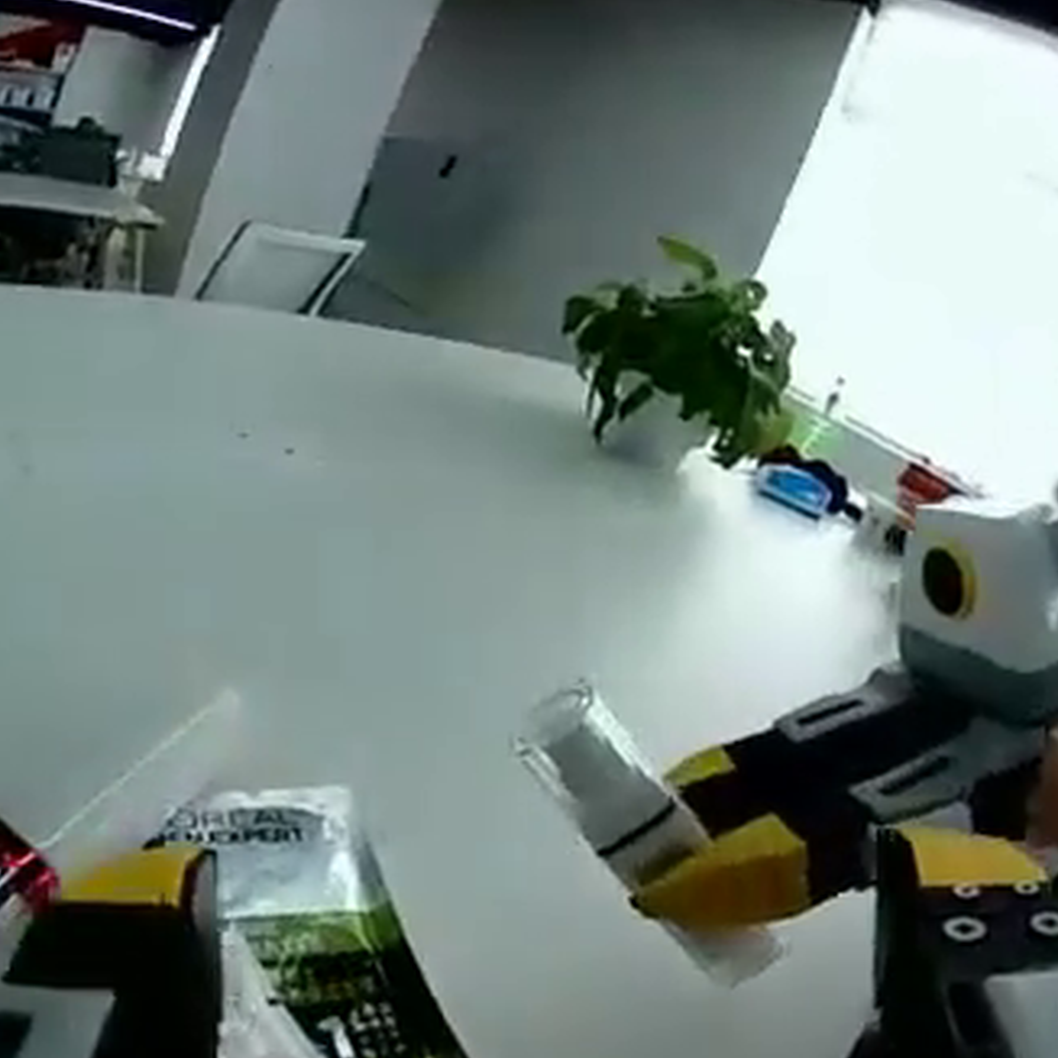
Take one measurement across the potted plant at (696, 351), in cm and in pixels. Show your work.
Physical size ≈ 33.8 cm
Edge pixels: (577, 351), (791, 351)
Apparent size = 791 - 577 = 214 px
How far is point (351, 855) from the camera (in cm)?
24.6
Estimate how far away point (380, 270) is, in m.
3.478
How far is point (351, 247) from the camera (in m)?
1.355
